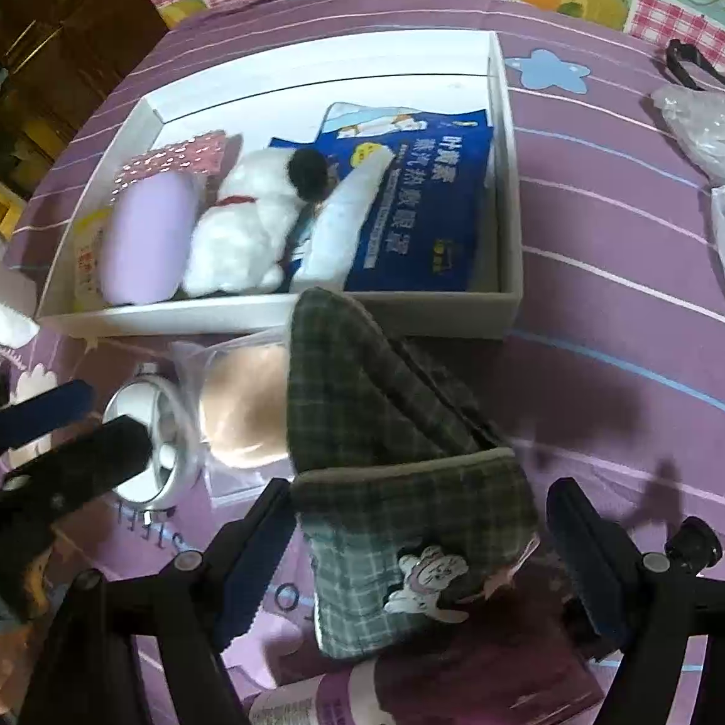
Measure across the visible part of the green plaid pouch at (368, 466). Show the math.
Actual size ≈ 6.1 cm
Endpoints: (295, 480), (502, 443)
Apparent size = sqrt((502 - 295)^2 + (480 - 443)^2) = 210 px
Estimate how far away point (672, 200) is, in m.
0.165
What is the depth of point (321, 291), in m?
0.114
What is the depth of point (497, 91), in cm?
15.5
